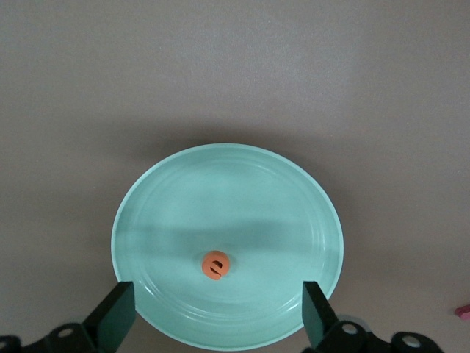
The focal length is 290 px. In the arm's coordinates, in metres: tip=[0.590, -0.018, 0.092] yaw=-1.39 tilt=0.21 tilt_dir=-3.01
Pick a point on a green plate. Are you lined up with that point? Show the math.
Green plate: pixel (228, 191)
Where the gripper would land: (226, 217)
Offset right in the picture ≈ 0.003 m
Offset up in the picture ≈ 0.025 m
Picture right, in the arm's axes = (cos(yaw), sin(yaw)) = (cos(-1.39), sin(-1.39)) = (0.180, -0.984)
Picture up, in the arm's axes = (-sin(yaw), cos(yaw)) = (0.984, 0.180)
Move = offset right · picture right + offset up · picture up = 0.003 · (0.180, -0.984) + 0.025 · (0.984, 0.180) = (0.025, 0.002) m
Goal = tip + move = (0.590, -0.018) + (0.025, 0.002) = (0.615, -0.016) m
Distance to move = √(0.025² + 0.002²) = 0.025 m
Lined up (within 0.02 m)? 0.025 ≥ 0.02, so no
